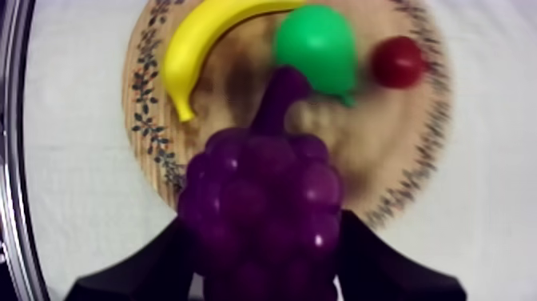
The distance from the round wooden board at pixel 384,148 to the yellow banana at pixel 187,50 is 186 mm.
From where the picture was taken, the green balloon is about 207 mm away.
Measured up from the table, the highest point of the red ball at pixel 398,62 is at 42 mm.
